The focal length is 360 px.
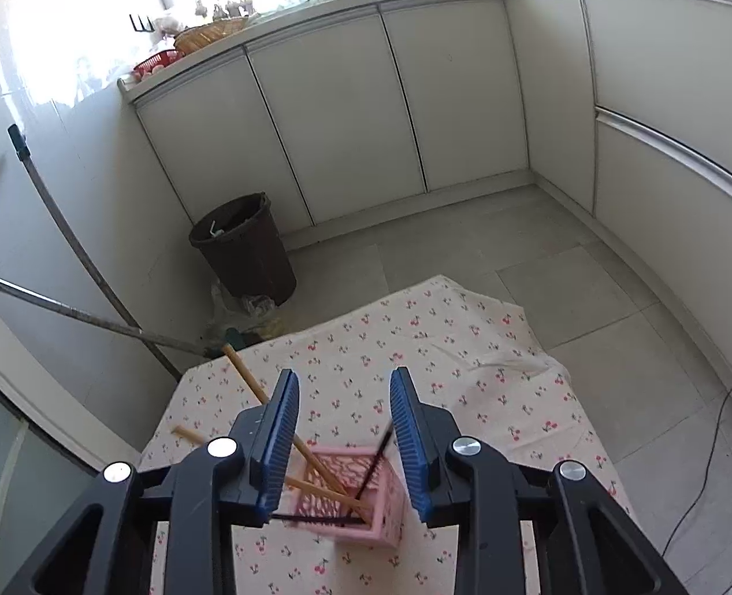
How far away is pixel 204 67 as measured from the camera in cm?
80.4

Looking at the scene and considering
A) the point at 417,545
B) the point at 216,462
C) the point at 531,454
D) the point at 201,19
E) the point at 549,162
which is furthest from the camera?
the point at 201,19

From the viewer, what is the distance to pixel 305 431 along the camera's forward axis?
40.9 centimetres

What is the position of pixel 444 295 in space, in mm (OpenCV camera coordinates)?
(117, -2, 523)

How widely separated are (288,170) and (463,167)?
1.924 ft

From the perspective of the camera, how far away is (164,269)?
0.904m

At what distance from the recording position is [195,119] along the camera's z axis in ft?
2.953

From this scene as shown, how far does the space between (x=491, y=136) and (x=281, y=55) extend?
0.716 meters

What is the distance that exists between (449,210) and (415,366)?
2.981 ft

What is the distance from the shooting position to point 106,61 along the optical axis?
2.229 feet

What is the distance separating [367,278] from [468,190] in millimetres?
506

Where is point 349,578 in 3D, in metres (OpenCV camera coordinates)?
(-0.012, 0.276, 0.270)

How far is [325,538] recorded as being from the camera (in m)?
0.308

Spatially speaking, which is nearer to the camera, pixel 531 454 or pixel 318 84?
pixel 531 454

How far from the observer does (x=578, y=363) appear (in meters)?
0.652

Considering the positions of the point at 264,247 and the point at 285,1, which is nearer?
the point at 264,247

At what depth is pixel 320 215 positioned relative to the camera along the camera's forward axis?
3.895ft

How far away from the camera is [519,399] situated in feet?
1.230

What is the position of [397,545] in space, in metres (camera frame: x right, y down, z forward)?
(0.034, 0.240, 0.284)

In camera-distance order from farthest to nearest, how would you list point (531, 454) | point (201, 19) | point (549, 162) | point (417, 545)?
point (201, 19) > point (549, 162) > point (531, 454) > point (417, 545)

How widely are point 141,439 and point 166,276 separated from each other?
18.65 inches

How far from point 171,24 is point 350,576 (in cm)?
183.6

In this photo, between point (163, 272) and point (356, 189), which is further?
point (356, 189)
